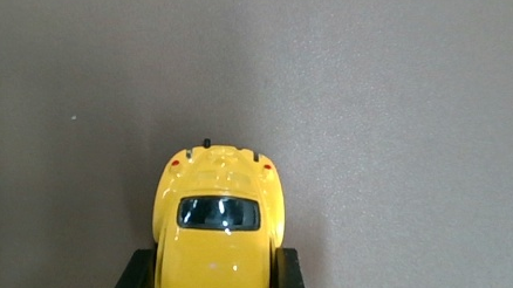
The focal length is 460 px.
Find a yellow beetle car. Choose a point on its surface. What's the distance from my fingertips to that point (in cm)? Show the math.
Where the fingertips would meet: pixel (214, 273), depth ≈ 16.4 cm
Yellow beetle car: pixel (219, 219), depth ≈ 13.1 cm
Forward = object depth - fingertip depth = 13.1 - 16.4 = -3.3 cm
Right of the fingertips ≈ 0.4 cm
Down from the fingertips ≈ -2.8 cm
Total distance = √(forward² + right² + down²) = √((-3.3)² + 0.4² + (-2.8)²) = 4.3 cm
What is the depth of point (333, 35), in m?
0.176
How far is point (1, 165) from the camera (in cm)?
17.0
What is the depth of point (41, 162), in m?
0.171
